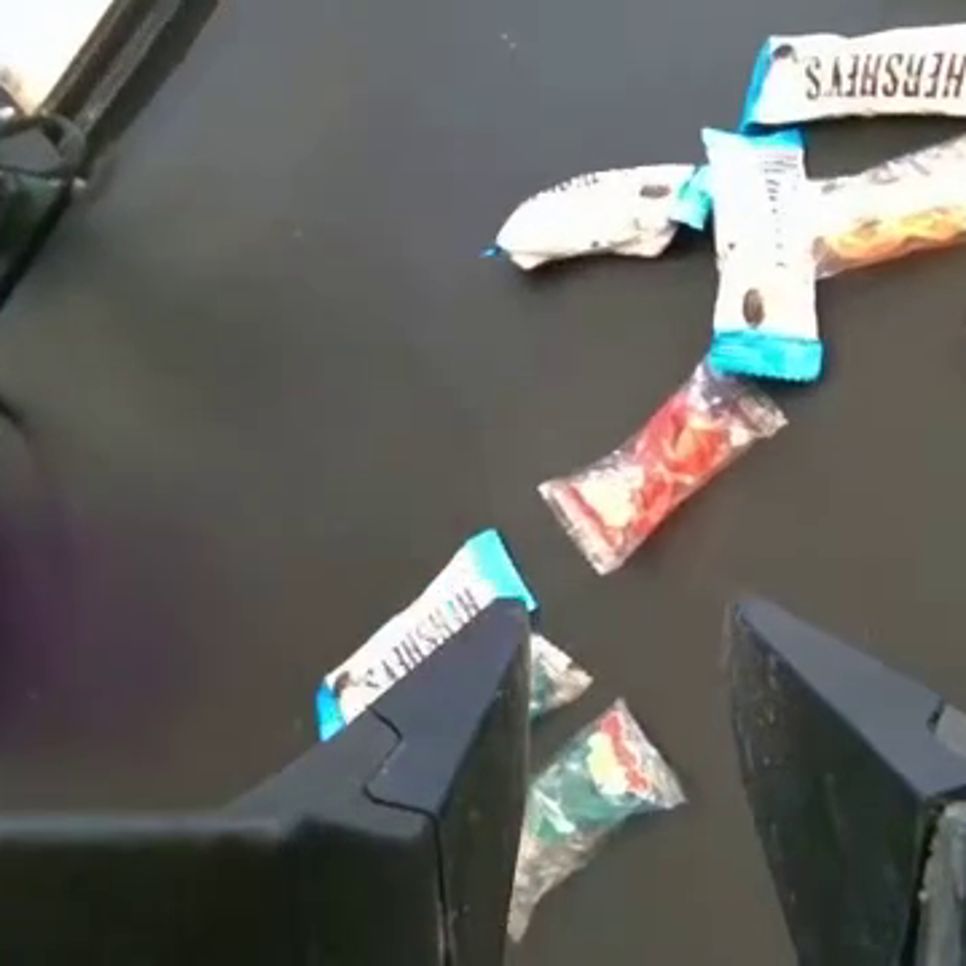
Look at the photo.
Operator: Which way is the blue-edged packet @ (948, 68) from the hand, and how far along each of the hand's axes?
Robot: right: 11.0 cm; up: 8.2 cm; forward: 19.9 cm
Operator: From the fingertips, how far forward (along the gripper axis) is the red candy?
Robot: 17.6 cm
